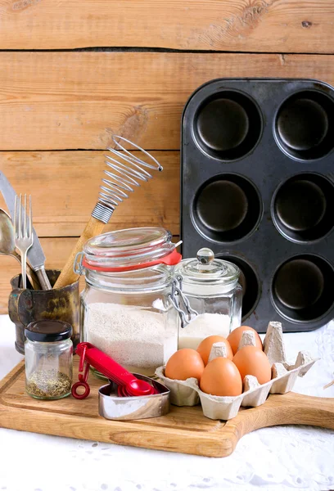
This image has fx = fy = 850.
**How much farther than the cardboard egg carton at (250, 382) is the stainless steel utensil at (110, 195) from the camera?
Options: 13.4 cm | 19.0 cm**
19.0 cm

**How much farther than the glass jar with flour at (130, 297) is the surface at (60, 102) from the camera?
Options: 10.5 cm | 21.4 cm**
21.4 cm

**How much farther than the surface at (164, 250) is the surface at (222, 104) from the camera?
Options: 44.9 cm | 192.6 cm | 93.0 cm | 21.7 cm**
21.7 cm

**The red rubber seal on jar is how far from the camera?
Options: 146.2 cm | 236.1 cm | 56.0 cm | 90.5 cm**
90.5 cm

**Is the surface at (61, 409) nearer than 66 cm to the camera or not?
Options: No | Yes**
No

**Measure the glass jar with flour at (130, 297) to the surface at (60, 102), straight line.
Options: 9.6 cm | 18.1 cm | 34.2 cm**
34.2 cm

